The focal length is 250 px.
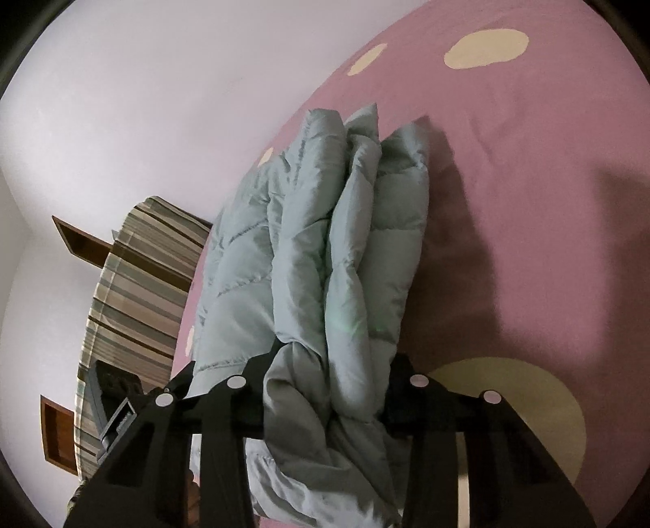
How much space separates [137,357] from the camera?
2.438 feet

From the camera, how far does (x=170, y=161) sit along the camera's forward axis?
770 mm

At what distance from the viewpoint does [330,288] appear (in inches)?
3.89

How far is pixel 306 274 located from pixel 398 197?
0.07 metres

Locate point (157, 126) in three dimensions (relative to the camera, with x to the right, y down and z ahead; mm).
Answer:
(-623, -530, 615)

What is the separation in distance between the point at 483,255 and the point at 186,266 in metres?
1.19

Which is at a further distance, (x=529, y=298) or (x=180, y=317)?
(x=180, y=317)

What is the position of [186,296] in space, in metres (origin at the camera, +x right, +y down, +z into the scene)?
(-0.652, 0.104, 0.989)

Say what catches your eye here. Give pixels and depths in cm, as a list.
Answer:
- jacket (325, 223): 11.6 cm
- striped cushion (134, 284): 82.6 cm
- sheet (528, 162): 9.0 cm

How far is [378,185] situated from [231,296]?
0.387ft

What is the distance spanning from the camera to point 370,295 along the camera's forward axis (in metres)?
0.10

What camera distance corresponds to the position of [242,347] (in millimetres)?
128

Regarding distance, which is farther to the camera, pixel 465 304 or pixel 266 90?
pixel 266 90

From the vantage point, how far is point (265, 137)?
0.70 metres

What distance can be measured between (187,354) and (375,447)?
70.0 cm

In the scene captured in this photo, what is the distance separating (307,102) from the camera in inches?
21.51

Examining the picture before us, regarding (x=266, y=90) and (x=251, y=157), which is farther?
(x=251, y=157)

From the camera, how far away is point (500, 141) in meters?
0.11
